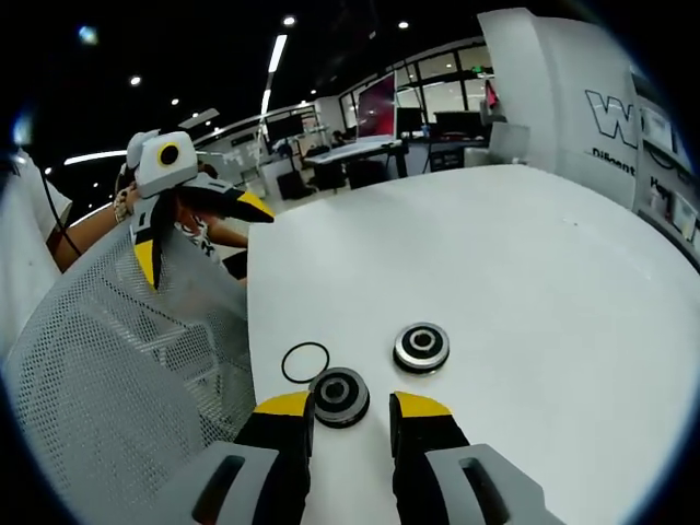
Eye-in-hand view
Input: how far is point (461, 200) from point (335, 106) in real life
Output: They're about 222.7 inches apart.
Input: For the log: distance between point (432, 362) and point (300, 362)?
Output: About 4.4 inches apart.
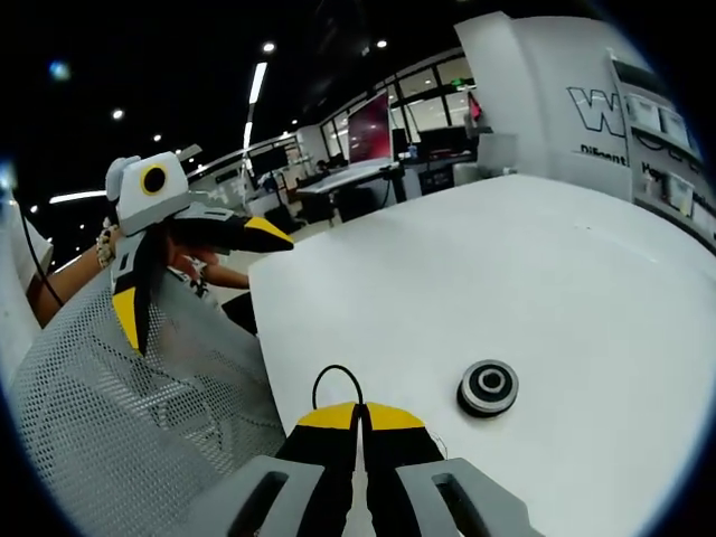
Input: how far is point (321, 93) from point (364, 297) in real life
Output: They're about 184.8 inches apart.
Input: For the log: distance between point (215, 366) and point (491, 265)?
Output: About 13.5 inches apart.
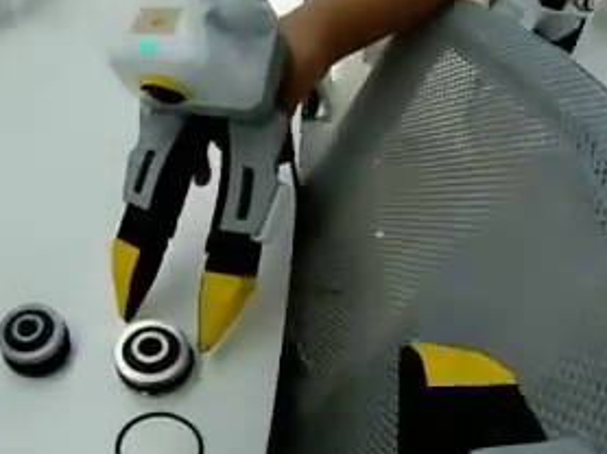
Input: how far is point (411, 300) from point (204, 330) in real life
Output: They're about 4.4 inches apart.
Input: For the log: distance between point (457, 38) and point (319, 247)?
Output: About 6.8 inches apart.
